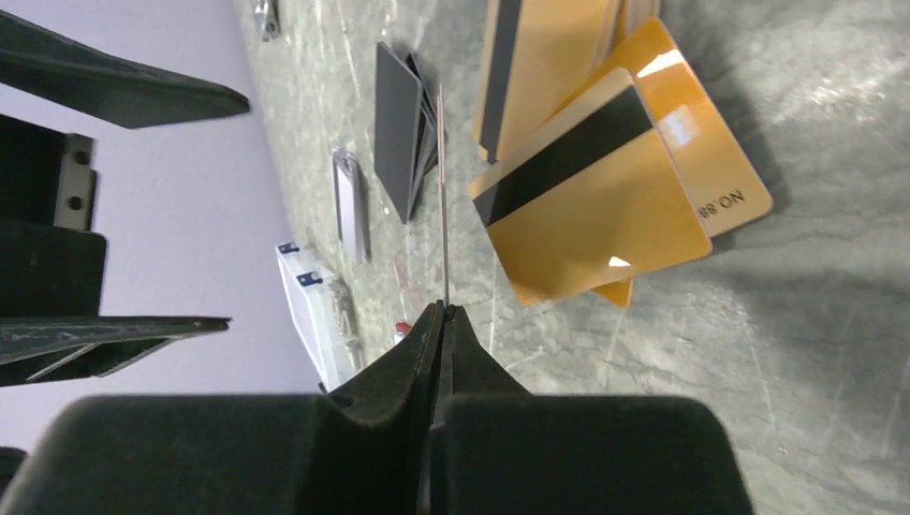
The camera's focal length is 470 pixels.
### the gold card at pixel [583, 204], width
2.1 inches

### Farther one, the gold card at pixel [583, 204] or the orange-gold credit card at pixel [724, 187]?
the gold card

